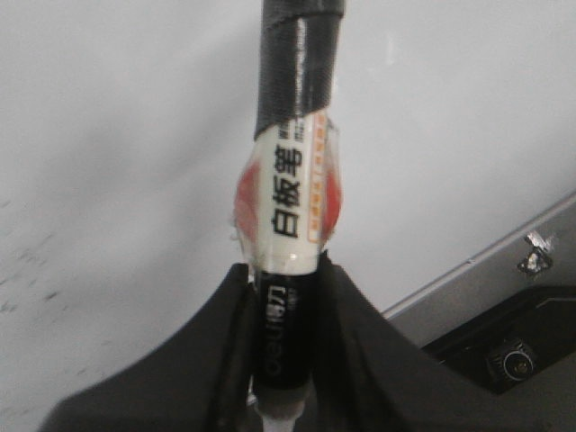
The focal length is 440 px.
Q: Hey, which is nearer the camera, the spot at pixel (x=225, y=78) or the spot at pixel (x=139, y=316)?
A: the spot at pixel (x=225, y=78)
Q: Could you estimate how far the spot at pixel (x=199, y=171) is from the camera?
A: 20.4 cm
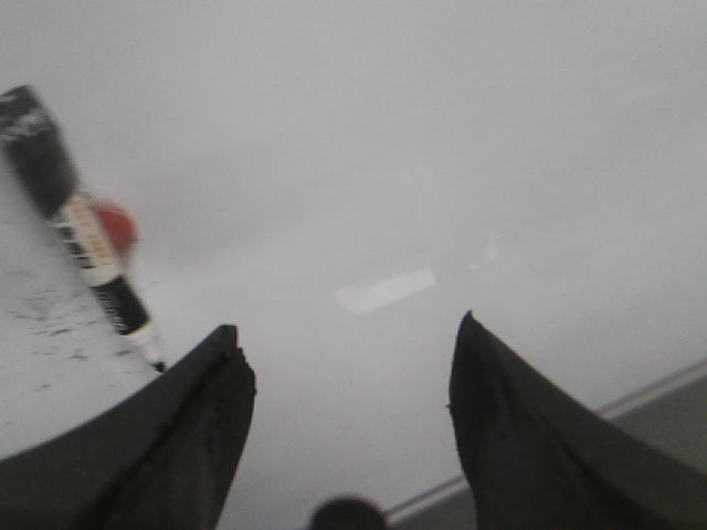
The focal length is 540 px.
Q: Hey, which is nearer the camera, the spot at pixel (x=53, y=131) or the spot at pixel (x=544, y=237)?
A: the spot at pixel (x=53, y=131)
Q: Could you estimate how far the spot at pixel (x=53, y=197) is from the camera?
A: 20.6 cm
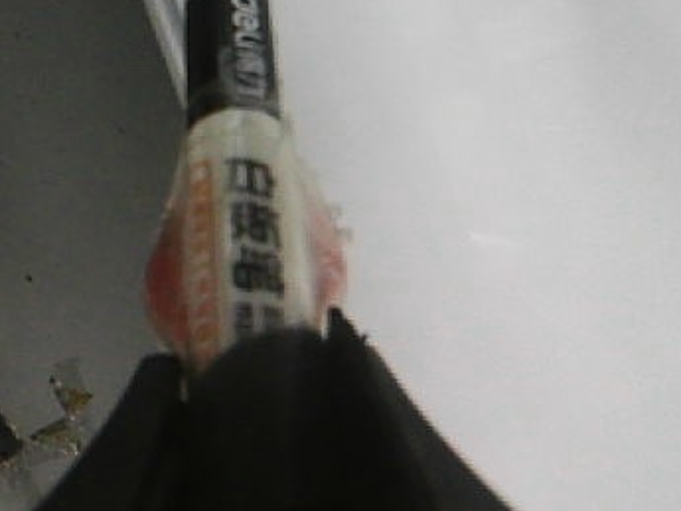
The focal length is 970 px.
Q: Hey, which is nearer the camera, the spot at pixel (x=119, y=32) or the spot at pixel (x=243, y=296)?
A: the spot at pixel (x=243, y=296)
Q: Could you estimate how far the spot at pixel (x=34, y=340) is from the camera?
A: 106.8 cm
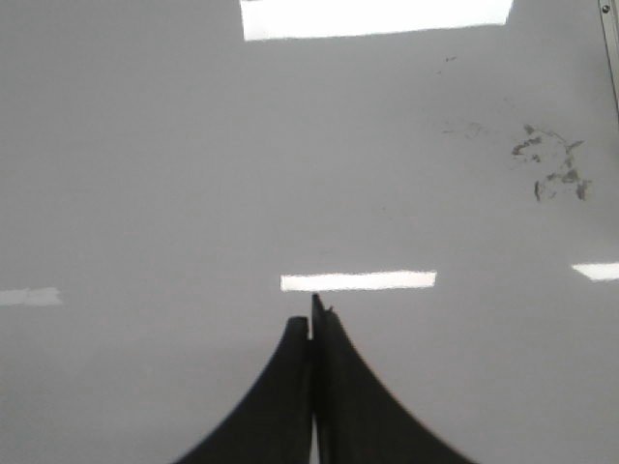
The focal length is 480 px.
Q: Could you estimate how far the spot at pixel (x=493, y=286) is from the camera?
A: 33.8 cm
